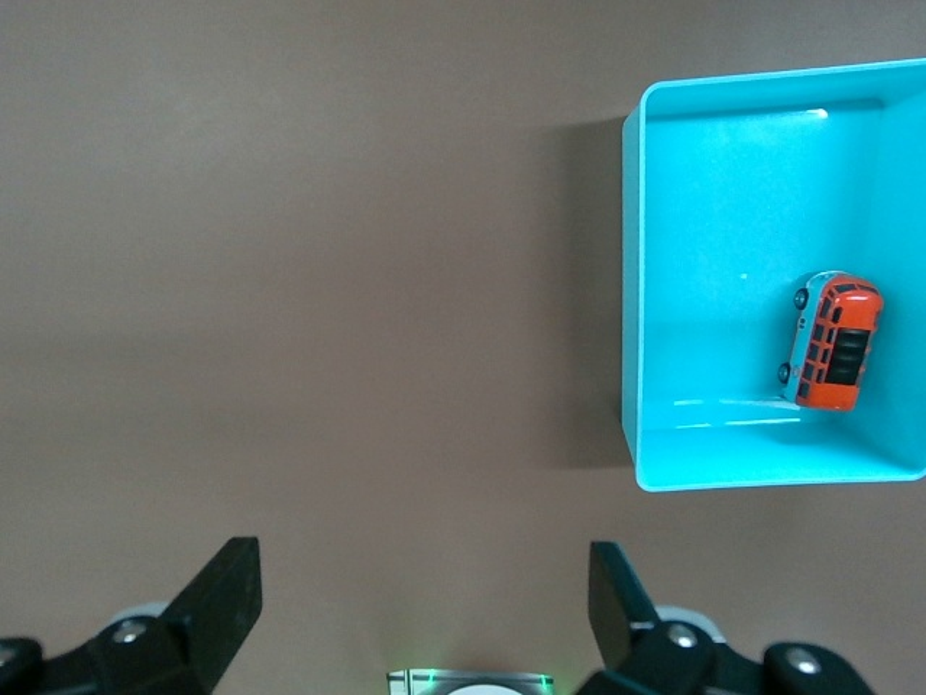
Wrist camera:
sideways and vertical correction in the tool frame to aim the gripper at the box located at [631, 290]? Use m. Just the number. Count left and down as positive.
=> (-0.153, -0.074)
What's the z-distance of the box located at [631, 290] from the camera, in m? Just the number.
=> 0.470
